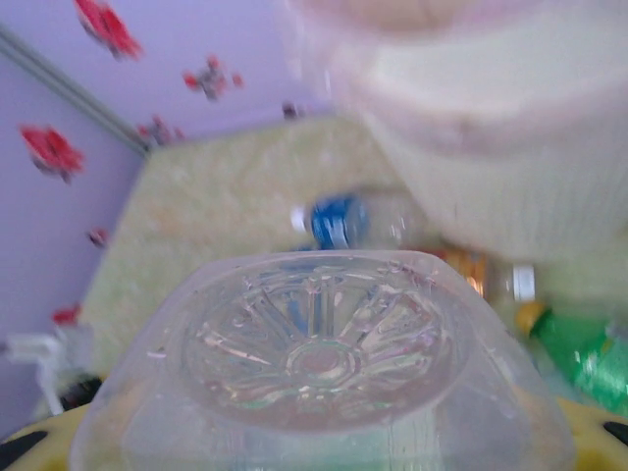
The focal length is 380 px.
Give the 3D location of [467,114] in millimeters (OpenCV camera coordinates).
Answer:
(73, -59, 184)

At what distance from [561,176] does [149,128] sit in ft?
2.663

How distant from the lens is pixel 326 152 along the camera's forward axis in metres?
0.585

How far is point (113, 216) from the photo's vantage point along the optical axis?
83.1 cm

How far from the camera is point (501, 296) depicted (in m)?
0.381

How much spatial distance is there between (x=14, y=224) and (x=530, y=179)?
2.640 ft

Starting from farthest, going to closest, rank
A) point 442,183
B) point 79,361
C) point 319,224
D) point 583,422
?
point 319,224, point 79,361, point 442,183, point 583,422

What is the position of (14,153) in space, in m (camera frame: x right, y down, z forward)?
(-0.542, -0.148, 0.677)

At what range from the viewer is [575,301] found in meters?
0.350

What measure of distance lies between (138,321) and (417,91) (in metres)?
0.582

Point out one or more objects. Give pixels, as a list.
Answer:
- clear bottle (319,363)

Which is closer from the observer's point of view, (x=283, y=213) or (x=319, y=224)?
(x=319, y=224)

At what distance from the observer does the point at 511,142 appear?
0.194 metres

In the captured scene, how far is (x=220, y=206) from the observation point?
0.644 metres

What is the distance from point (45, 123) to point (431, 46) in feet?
2.642

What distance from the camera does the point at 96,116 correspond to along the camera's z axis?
0.783m

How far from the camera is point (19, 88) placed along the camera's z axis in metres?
0.683

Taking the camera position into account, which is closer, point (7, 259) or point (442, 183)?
point (442, 183)
